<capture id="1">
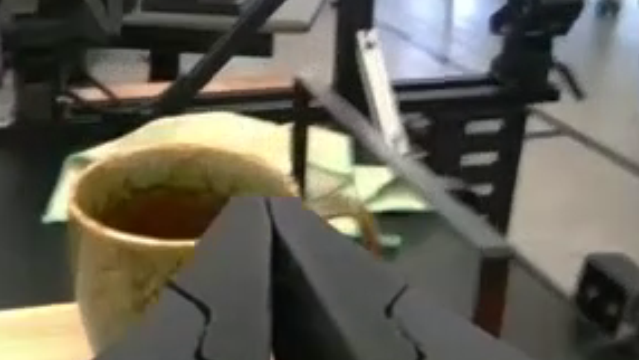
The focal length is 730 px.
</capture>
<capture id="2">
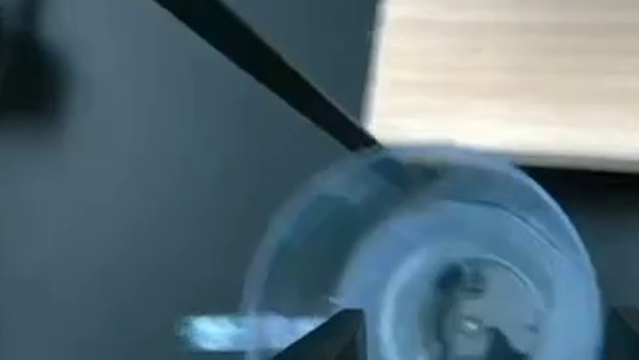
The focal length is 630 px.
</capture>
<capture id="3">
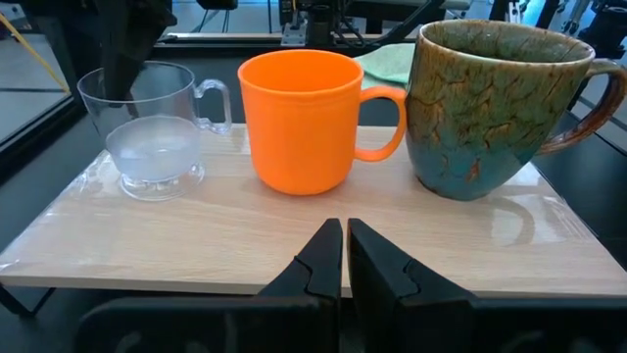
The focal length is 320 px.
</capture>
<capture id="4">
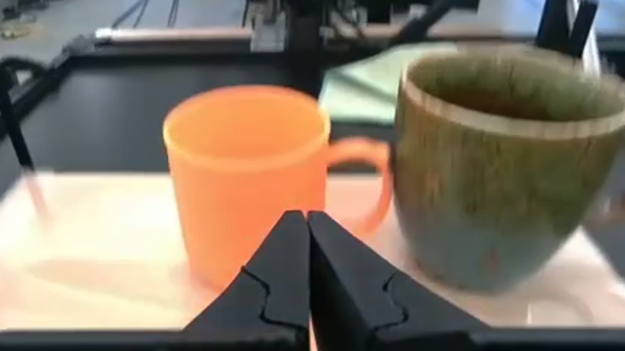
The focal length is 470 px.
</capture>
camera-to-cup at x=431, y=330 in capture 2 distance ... 18.9 centimeters.
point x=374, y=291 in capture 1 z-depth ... 7.7 centimeters.
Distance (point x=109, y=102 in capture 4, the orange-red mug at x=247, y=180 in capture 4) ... 39.2 centimeters.
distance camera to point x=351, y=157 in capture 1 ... 67.5 centimeters.
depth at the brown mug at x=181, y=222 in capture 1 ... 29.5 centimeters.
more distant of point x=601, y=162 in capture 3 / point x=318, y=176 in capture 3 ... Point x=601, y=162 in capture 3.
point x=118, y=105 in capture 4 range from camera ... 51.4 centimeters.
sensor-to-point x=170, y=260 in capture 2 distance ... 24.6 centimeters.
